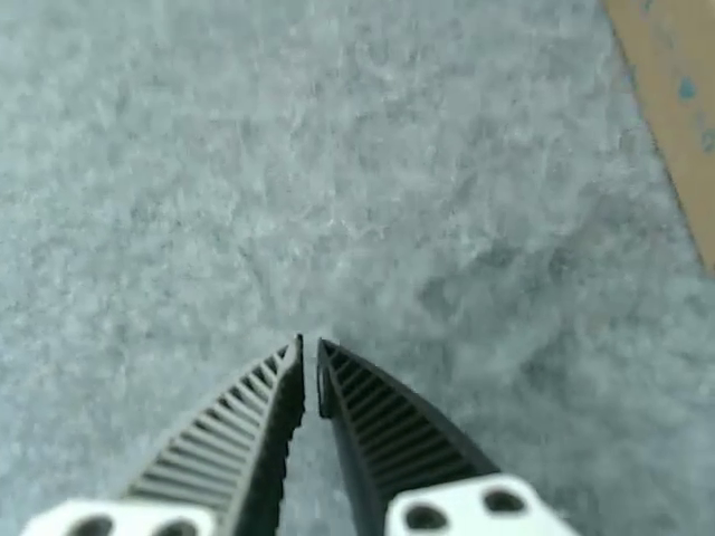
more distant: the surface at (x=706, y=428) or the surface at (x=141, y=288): The surface at (x=141, y=288)
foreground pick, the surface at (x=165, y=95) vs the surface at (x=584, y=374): The surface at (x=584, y=374)
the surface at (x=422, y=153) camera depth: 184 millimeters
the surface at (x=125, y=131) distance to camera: 198 millimeters
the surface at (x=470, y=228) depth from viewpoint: 172 millimeters
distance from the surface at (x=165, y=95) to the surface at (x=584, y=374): 184 millimeters
